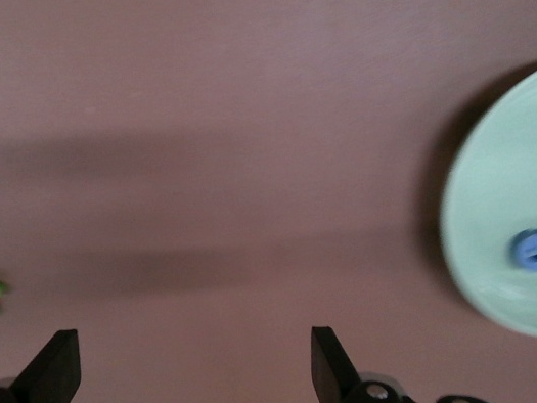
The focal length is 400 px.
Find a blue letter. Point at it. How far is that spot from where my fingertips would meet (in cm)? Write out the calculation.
Where the fingertips would meet: at (195, 335), depth ≈ 16.4 cm
Blue letter: at (530, 250), depth ≈ 27.9 cm
Ahead = object depth − fingertip depth = 27.9 − 16.4 = 11.5 cm
Right of the fingertips ≈ 23.1 cm
Down from the fingertips ≈ -1.8 cm
Total distance = √(ahead² + right² + down²) = √(11.5² + 23.1² + (-1.8)²) = 25.9 cm
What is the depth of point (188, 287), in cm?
29.4
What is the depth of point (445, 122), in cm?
26.8
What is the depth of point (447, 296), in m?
0.297
